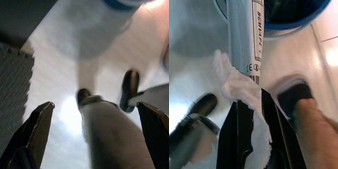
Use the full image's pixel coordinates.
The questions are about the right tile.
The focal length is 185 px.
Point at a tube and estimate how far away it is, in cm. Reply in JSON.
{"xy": [243, 11], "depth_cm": 13.1}
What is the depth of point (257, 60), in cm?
11.7
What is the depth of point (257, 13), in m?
0.131
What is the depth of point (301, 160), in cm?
6.8
